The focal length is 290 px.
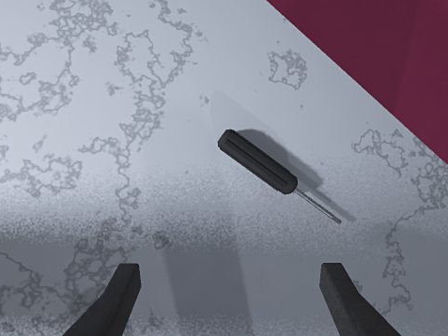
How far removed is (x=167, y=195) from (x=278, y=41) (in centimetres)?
17.6

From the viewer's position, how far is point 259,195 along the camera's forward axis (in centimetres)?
25.7

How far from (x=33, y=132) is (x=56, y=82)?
4.5cm

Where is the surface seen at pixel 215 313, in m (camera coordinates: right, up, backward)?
(-0.007, -0.122, -0.247)

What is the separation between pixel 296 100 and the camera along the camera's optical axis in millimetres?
267

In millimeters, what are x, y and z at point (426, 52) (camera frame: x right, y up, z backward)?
(793, 456, -1099)

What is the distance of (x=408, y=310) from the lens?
0.28 m

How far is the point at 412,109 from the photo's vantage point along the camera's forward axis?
42.41 inches

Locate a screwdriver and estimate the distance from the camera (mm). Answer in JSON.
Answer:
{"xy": [264, 167], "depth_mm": 238}

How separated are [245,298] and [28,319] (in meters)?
0.17

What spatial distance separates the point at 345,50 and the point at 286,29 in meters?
0.92

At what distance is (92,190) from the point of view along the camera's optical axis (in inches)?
9.18

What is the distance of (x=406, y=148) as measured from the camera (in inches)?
11.24

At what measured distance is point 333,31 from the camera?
1.03 metres

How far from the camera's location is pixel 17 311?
8.72 inches
